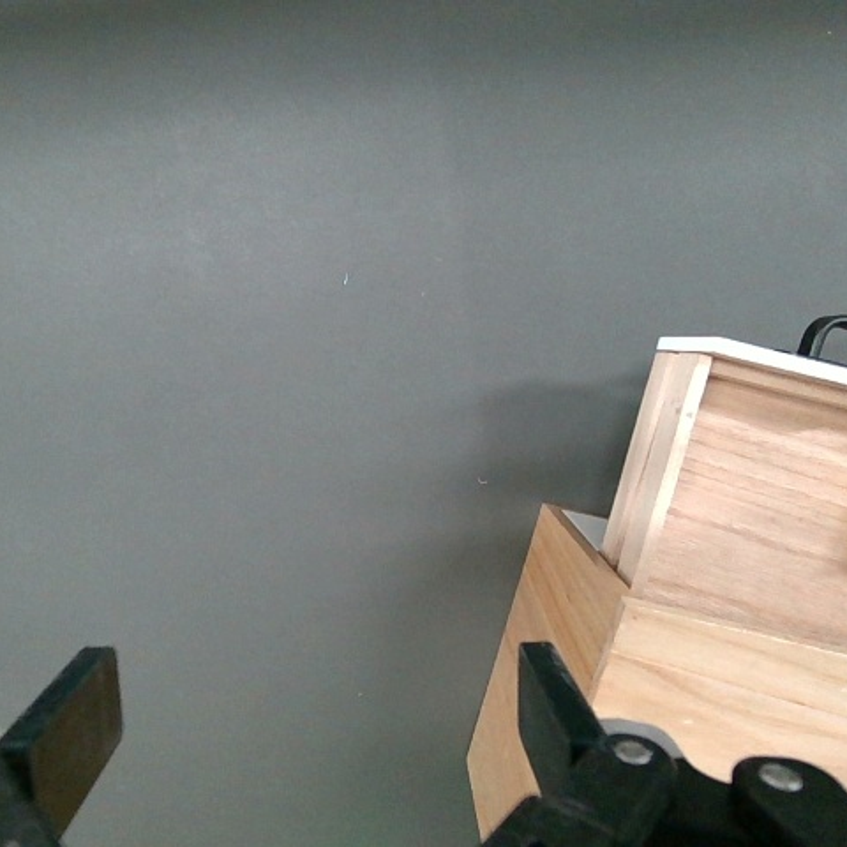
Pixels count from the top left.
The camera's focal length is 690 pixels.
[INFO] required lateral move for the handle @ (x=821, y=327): Right.
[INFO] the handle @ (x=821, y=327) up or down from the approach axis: Up.
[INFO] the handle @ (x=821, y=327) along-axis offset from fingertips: 258 millimetres.
